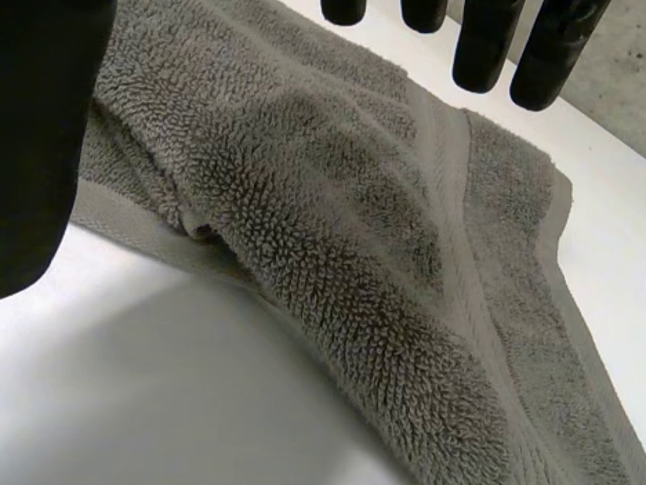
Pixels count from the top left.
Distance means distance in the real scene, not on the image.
From the spot at 36,476 to the spot at 108,234 it is 0.111 m.
From where the picture was taken, the spot at 68,413 is about 0.220 m away.
Measured from the camera, the spot at 36,476 is 0.205 m away.
The 3D distance between the spot at 50,322 and the spot at 84,419 comes to 0.046 m.
The scene depth at the spot at 84,419 is 0.221 m.
For the spot at 108,234 versus the spot at 108,433, the deeper object is the spot at 108,234.
The image puts the spot at 64,474 at a depth of 0.208 m.
